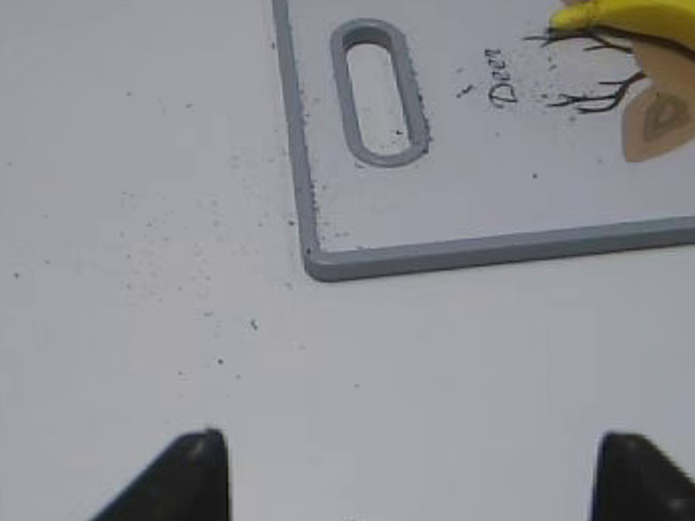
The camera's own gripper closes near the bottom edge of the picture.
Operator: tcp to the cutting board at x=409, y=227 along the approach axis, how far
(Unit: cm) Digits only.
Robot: 31.7
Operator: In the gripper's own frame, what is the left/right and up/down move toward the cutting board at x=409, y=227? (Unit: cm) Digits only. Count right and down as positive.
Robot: (0.3, 7.5)
